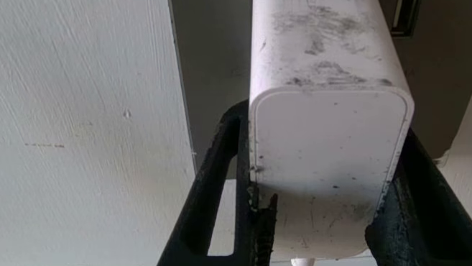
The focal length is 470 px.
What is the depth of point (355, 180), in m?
0.10
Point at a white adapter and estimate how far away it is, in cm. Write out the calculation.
Location: (330, 96)
Edge pixels: (249, 111), (412, 111)
Size in the image = 412 - 249 = 163 px
True size ≈ 2.9 cm
Depth = focal length × true size / size in the image = 470 × 2.9 / 163 = 8.4 cm
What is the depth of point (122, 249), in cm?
19.8
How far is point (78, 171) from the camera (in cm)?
16.5
